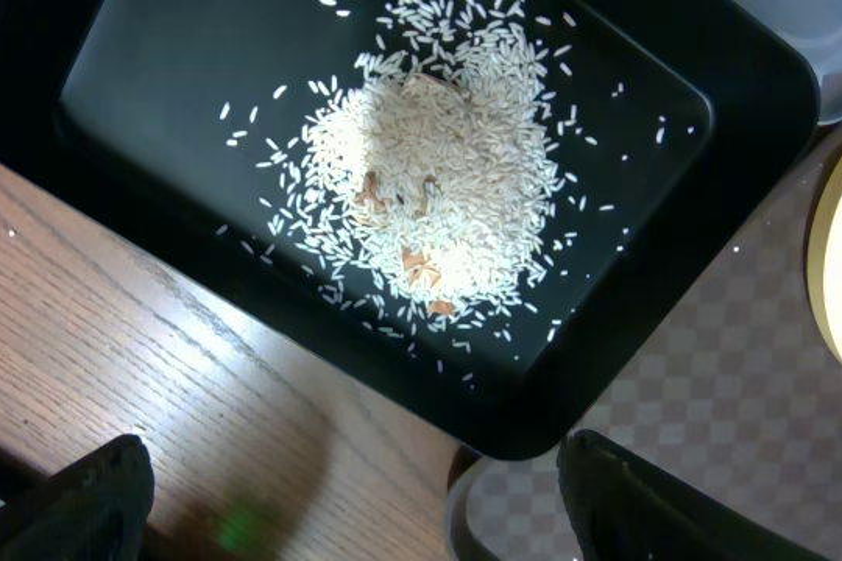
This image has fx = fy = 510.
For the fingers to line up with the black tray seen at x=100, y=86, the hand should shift 4 inches left.
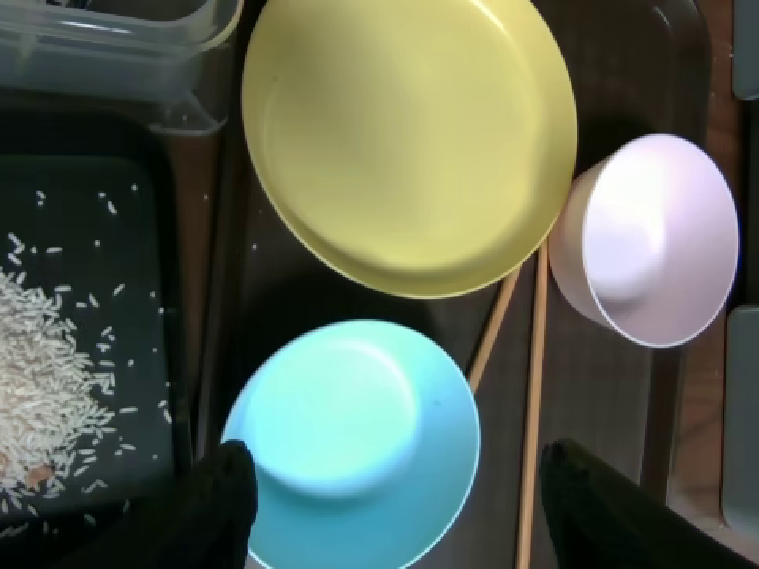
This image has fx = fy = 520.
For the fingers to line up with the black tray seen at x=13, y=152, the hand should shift 6 inches left.
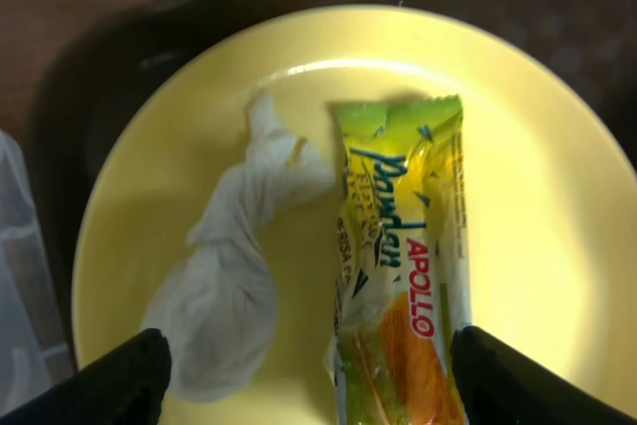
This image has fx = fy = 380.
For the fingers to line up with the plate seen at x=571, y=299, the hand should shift 4 inches right.
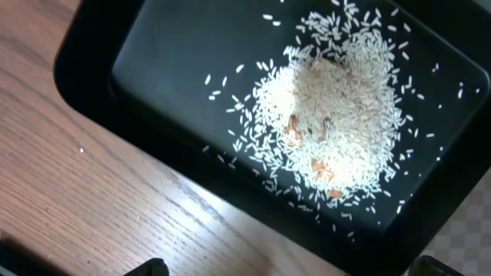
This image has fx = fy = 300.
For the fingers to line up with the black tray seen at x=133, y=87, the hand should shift 5 inches left.
